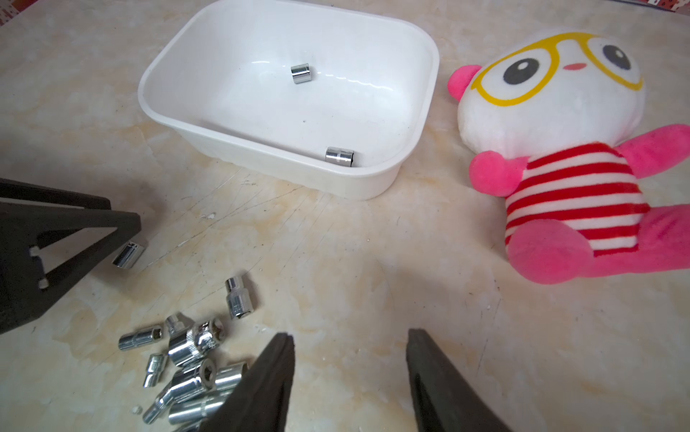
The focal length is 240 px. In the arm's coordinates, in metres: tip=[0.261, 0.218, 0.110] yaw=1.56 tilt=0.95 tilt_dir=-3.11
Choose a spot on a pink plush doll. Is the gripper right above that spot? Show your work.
Pink plush doll: at (550, 110)
Spot straight below the gripper: (353, 350)
Gap right in the picture ≈ 0.138 m
Gap up in the picture ≈ 0.137 m
Picture right, in the arm's axes = (cos(yaw), sin(yaw)) = (cos(1.56), sin(1.56)) = (0.011, 1.000)
Picture up, in the arm's axes = (-sin(yaw), cos(yaw)) = (-1.000, 0.011)
Move = gap right × picture right + gap up × picture up = 0.138 × (0.011, 1.000) + 0.137 × (-1.000, 0.011) = (-0.135, 0.140) m
Target = tip + move = (0.261, 0.218) + (-0.135, 0.140) = (0.126, 0.358) m
Distance to move = √((-0.135)² + 0.140²) = 0.194 m
Lined up (within 0.02 m)? 0.194 ≥ 0.02, so no
